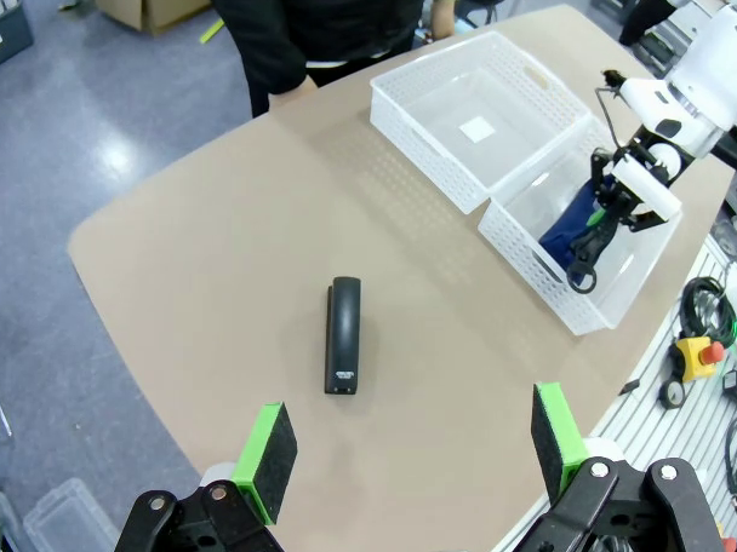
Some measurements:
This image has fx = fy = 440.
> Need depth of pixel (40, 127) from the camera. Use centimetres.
It's 153.3 centimetres away.
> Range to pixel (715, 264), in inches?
Its depth is about 32.1 inches.
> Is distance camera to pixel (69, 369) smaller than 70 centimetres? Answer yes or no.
no
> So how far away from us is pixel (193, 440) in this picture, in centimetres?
Close to 40.0 centimetres.
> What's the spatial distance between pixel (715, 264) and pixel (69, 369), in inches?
Approximately 74.0 inches.
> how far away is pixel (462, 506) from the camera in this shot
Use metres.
0.418 metres from the camera.
